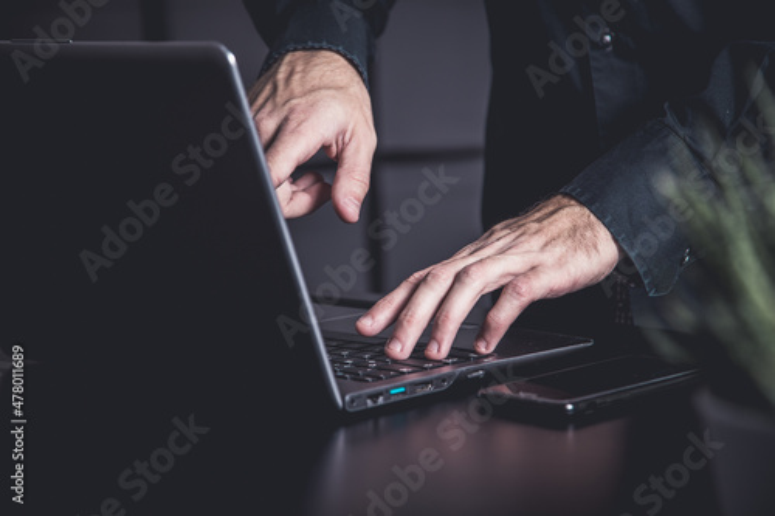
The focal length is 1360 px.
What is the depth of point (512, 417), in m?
0.79
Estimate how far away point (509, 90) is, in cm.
131.2
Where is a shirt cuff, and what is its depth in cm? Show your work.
Pixel: (642, 202)
Edges: (628, 138), (661, 295)
Apparent size = sqrt((661 - 628)^2 + (295 - 138)^2) = 160 px
True size: about 11.7 cm
Distance = focal length * true size / apparent size = 1360 * 11.7 / 160 = 99.4 cm
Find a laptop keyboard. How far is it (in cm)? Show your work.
Pixel: (382, 364)
Edges: (329, 360), (489, 355)
Apparent size = sqrt((489 - 329)^2 + (360 - 355)^2) = 160 px
True size: about 10.2 cm
Distance = focal length * true size / apparent size = 1360 * 10.2 / 160 = 86.7 cm
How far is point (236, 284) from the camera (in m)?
0.78
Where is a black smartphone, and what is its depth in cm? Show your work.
Pixel: (592, 386)
Edges: (481, 395), (698, 371)
Apparent size = sqrt((698 - 481)^2 + (395 - 371)^2) = 218 px
True size: about 13.2 cm
Distance = focal length * true size / apparent size = 1360 * 13.2 / 218 = 82.3 cm
